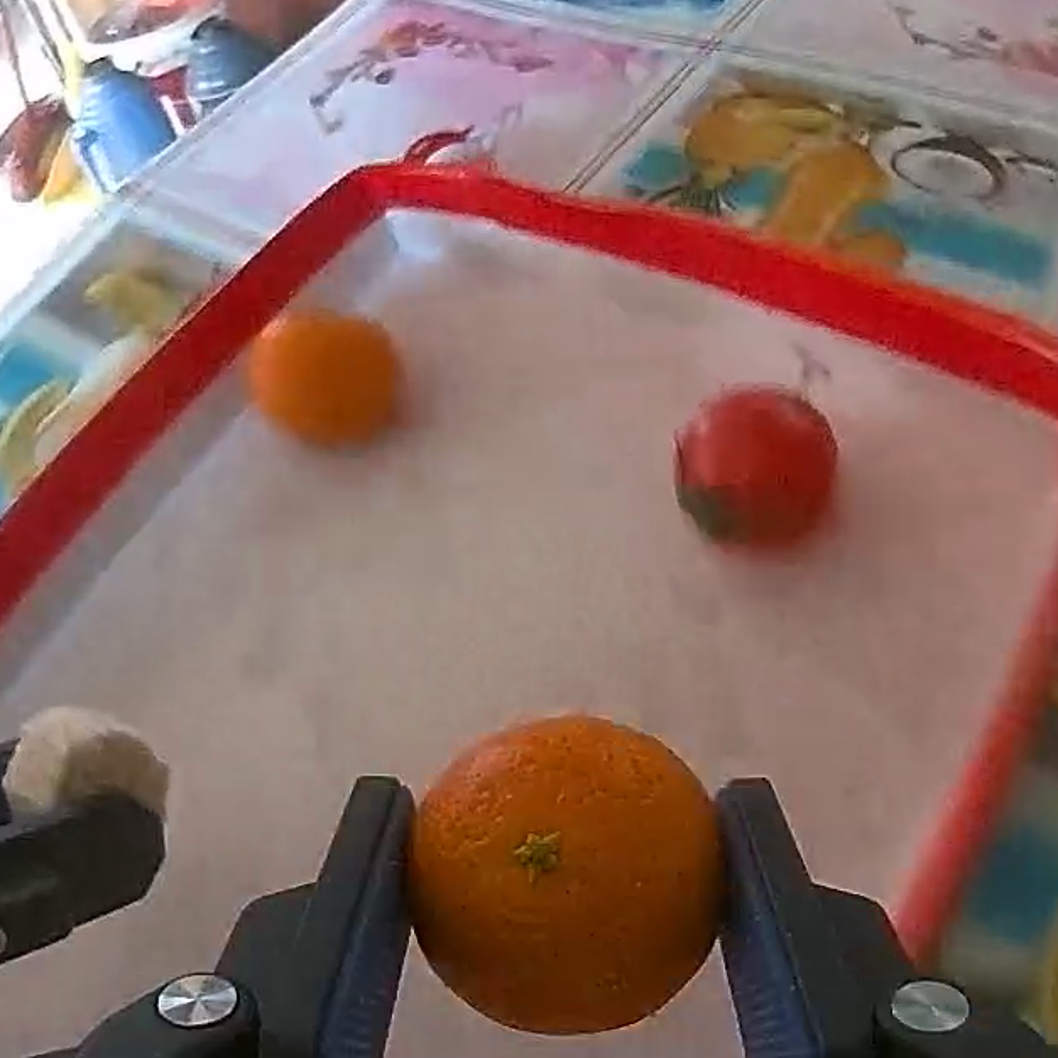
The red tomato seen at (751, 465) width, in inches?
1.2 inches.
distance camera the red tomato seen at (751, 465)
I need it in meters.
0.183 meters.
